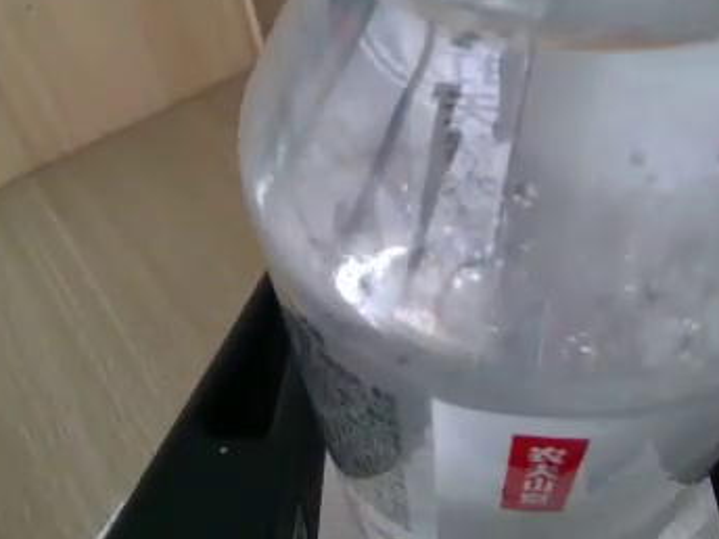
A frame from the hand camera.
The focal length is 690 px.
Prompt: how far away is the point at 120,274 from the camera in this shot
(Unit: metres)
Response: 0.449 metres

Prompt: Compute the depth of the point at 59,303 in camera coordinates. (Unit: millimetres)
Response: 441 millimetres

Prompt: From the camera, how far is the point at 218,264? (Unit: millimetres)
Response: 440 millimetres

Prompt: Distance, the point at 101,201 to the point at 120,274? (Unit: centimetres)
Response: 7.5 centimetres

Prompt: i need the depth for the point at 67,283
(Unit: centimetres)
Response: 45.1 centimetres

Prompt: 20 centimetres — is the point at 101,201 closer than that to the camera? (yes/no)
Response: No

